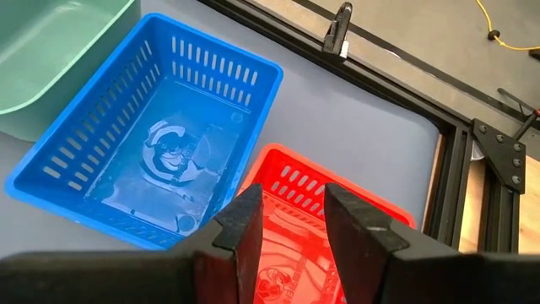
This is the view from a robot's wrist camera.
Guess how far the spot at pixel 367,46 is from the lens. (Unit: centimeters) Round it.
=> Close to 161 cm.
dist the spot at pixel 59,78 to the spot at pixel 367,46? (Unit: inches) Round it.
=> Looks like 67 in.
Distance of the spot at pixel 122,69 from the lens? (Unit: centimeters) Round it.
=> Around 19 cm.
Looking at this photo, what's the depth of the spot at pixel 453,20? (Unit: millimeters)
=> Its depth is about 1875 mm.
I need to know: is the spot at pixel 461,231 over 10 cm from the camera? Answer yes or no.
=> yes
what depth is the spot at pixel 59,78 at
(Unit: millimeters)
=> 165 mm.
